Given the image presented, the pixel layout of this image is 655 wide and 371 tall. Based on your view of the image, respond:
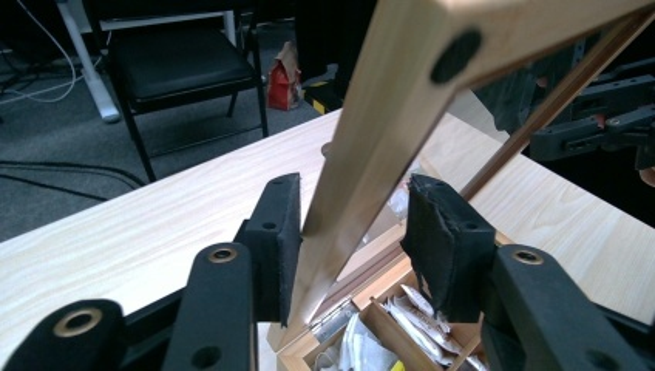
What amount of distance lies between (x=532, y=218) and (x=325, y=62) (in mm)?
1489

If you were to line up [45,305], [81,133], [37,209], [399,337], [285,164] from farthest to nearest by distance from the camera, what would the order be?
[81,133], [37,209], [285,164], [45,305], [399,337]

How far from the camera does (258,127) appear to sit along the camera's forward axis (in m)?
1.537

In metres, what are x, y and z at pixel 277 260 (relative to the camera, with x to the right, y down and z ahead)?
(-0.012, 0.017, 0.077)

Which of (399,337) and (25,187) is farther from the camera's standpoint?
(25,187)

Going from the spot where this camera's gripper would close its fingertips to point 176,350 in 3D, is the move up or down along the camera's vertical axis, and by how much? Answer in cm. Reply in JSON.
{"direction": "down", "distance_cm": 1.7}

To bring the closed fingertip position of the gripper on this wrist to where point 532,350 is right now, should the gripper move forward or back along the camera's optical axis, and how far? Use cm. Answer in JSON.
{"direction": "back", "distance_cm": 5.9}

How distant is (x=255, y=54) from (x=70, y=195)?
32.42 inches

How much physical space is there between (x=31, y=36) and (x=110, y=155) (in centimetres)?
88.5

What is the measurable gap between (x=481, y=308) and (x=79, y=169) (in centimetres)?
155.7

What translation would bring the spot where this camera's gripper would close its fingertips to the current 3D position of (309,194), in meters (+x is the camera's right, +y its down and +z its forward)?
(-0.032, 0.003, 0.315)

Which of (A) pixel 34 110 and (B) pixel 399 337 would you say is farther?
(A) pixel 34 110

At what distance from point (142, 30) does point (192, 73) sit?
36.10 inches

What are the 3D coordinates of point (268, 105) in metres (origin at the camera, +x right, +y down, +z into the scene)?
(-0.294, -0.394, 1.656)

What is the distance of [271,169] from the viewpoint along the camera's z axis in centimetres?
45.7

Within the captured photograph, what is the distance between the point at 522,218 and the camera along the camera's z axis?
437 millimetres

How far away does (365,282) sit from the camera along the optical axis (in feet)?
0.843

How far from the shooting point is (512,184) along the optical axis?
483 mm

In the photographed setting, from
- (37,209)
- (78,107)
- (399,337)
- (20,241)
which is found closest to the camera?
(399,337)

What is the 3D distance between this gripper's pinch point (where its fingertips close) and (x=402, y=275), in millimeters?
180

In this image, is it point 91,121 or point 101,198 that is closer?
point 101,198

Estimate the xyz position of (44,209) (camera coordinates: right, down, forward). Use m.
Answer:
(-0.959, 0.080, 1.124)

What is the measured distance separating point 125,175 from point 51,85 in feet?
2.776

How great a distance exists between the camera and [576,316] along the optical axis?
2.17 inches

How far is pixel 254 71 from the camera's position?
109.7 centimetres

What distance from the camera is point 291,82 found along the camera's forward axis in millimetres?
1582

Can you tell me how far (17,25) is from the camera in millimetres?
1581
